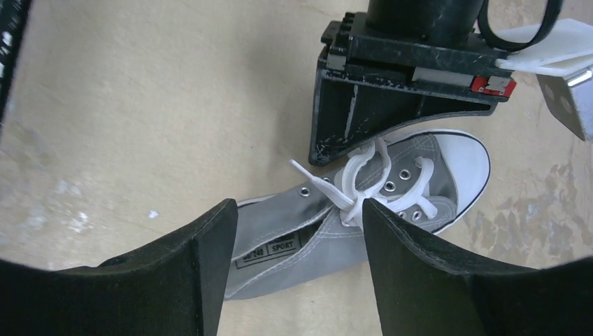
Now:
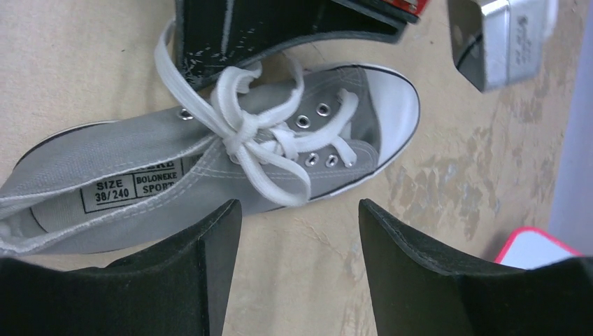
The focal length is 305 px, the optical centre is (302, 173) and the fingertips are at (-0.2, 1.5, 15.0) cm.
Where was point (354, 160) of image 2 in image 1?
[436, 213]
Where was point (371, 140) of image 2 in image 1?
[448, 194]
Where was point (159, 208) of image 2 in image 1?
[295, 264]
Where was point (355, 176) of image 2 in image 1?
[437, 226]
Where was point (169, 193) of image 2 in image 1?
[301, 253]
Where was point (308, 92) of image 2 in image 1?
[391, 162]
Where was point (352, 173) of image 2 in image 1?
[434, 223]
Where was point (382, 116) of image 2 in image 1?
[455, 172]
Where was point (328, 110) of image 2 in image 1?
[409, 174]
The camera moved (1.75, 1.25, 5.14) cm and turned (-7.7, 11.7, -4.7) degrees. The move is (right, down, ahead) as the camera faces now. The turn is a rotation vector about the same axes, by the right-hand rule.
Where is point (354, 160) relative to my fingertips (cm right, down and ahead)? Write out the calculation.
Same point in image 1: (436, 213)
Lens distortion: small
With the camera's turn undone = (436, 213) rotated by (7.7, -11.7, 4.7) degrees = (364, 178)
Parallax in y = 178 − 160 = 18 px
Pixels from centre = 178 − 173 = 5 px
Depth = (focal length × move down − pixels from centre × move ahead) ÷ parallax = (305 × 1.25 − 5 × 5.14) ÷ 18 = (381.25 − 25.7) ÷ 18 = 355.55 ÷ 18 = 19.8 cm
Right of the camera = (x − centre x) × depth ÷ focal length = (354 − 302) × 19.8 ÷ 305 = 3.4 cm
Down from the camera = (y − centre y) × depth ÷ focal length = (160 − 173) × 19.8 ÷ 305 = -0.8 cm
From the fingertips = (right, down, depth) − fingertips = (3.4, -0.8, 19.8) − (-0.2, 1.5, 15.0) = (3.6, -2.3, 4.8) cm
Between the fingers? no
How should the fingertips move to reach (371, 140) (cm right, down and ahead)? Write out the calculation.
Same point in image 1: (448, 194)
Lens distortion: small
With the camera's turn undone = (448, 194) rotated by (7.7, -11.7, 4.7) degrees = (377, 161)
Parallax in y = 161 − 140 = 21 px
Pixels from centre = 161 − 173 = -12 px
Depth = (focal length × move down − pixels from centre × move ahead) ÷ parallax = (305 × 1.25 − (-12) × 5.14) ÷ 21 = (381.25 − (-61.68)) ÷ 21 = 442.93 ÷ 21 = 21.1 cm
Right of the camera = (x − centre x) × depth ÷ focal length = (371 − 302) × 21.1 ÷ 305 = 4.8 cm
Down from the camera = (y − centre y) × depth ÷ focal length = (140 − 173) × 21.1 ÷ 305 = -2.3 cm
From the fingertips = (right, down, depth) − fingertips = (4.8, -2.3, 21.1) − (-0.2, 1.5, 15.0) = (5.0, -3.8, 6.1) cm
Between the fingers? no
